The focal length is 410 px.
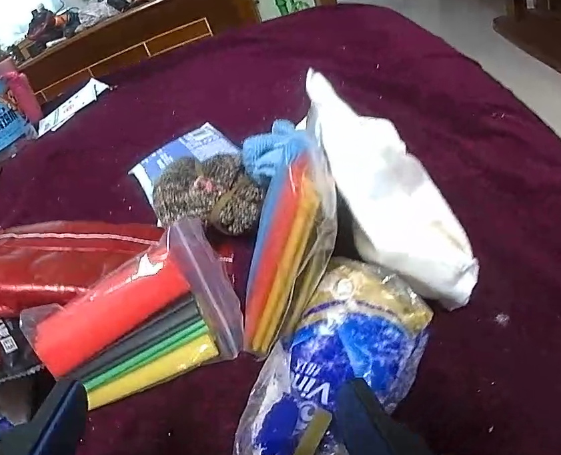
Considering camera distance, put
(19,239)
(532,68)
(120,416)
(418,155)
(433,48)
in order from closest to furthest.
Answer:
1. (120,416)
2. (19,239)
3. (418,155)
4. (433,48)
5. (532,68)

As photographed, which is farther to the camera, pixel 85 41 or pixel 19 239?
pixel 85 41

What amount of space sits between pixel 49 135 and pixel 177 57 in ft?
0.82

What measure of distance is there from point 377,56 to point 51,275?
0.39 metres

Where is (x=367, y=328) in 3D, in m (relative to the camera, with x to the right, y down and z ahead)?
(0.031, 0.034, 0.138)

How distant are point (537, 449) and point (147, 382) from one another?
0.17 meters

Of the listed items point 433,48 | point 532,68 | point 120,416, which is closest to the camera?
point 120,416

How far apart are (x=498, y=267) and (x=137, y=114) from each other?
1.483ft

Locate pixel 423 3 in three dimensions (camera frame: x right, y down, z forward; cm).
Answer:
(143.2, -214.3, 335.3)

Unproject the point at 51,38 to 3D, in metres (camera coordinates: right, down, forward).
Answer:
(-0.735, -0.671, 1.132)

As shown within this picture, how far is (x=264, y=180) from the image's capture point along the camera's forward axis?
0.21 meters

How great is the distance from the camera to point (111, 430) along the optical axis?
0.16 meters

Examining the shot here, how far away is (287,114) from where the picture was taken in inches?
14.45

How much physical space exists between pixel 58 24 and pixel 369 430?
4.778ft

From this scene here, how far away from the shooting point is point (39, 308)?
173 millimetres

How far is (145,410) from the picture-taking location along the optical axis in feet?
0.55

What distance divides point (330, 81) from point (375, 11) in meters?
0.28

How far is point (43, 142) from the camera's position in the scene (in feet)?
1.76

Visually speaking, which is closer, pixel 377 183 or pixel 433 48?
pixel 377 183

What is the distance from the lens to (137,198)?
324 mm

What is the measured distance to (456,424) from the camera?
13.3 cm

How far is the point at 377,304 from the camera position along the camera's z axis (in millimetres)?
144
